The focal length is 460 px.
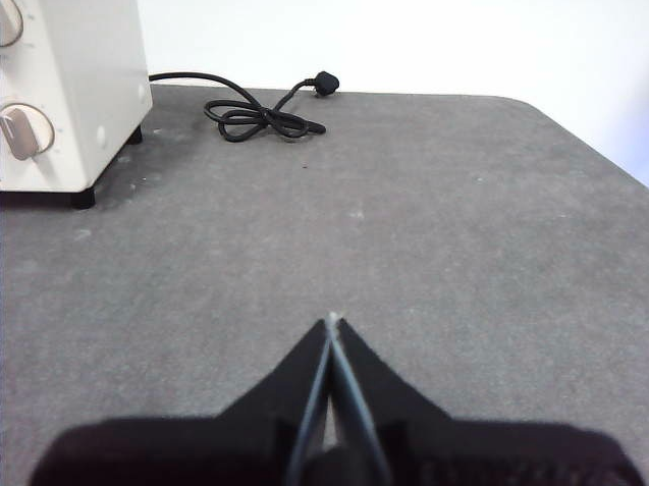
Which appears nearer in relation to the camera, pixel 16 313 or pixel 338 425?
pixel 338 425

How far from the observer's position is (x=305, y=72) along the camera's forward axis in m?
0.723

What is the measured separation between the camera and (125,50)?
439 millimetres

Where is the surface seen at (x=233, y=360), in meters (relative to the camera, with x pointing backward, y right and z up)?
(-0.272, -0.053, -0.069)

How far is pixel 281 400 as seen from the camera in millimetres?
84

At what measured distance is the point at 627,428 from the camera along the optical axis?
249mm

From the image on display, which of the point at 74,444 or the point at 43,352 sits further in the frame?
the point at 43,352

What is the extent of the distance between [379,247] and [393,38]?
45.2 centimetres

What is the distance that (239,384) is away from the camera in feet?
0.848

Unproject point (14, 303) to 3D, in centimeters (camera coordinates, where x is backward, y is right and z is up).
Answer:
(-30.1, -19.9, -3.9)

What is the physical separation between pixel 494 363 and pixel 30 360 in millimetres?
272

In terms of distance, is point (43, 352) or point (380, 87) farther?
point (380, 87)

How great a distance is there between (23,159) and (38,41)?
0.273 feet

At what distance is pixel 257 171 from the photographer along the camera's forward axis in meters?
0.484

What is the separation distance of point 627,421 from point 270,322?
21.4cm

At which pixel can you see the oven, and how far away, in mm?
(65, 90), 327 mm

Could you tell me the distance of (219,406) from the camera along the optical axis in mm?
246

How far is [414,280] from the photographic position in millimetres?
345
